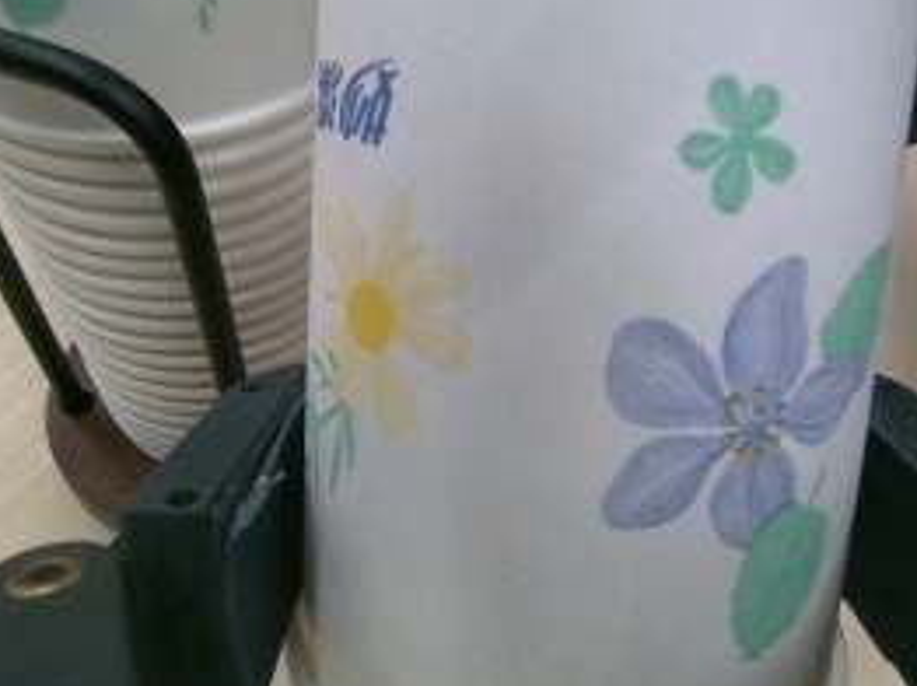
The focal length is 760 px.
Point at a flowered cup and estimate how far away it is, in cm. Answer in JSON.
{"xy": [614, 113], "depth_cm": 4.7}
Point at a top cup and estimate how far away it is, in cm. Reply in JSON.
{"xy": [183, 12], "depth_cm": 11.7}
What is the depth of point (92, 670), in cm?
5.2
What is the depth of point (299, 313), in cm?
17.1
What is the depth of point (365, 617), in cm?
6.4
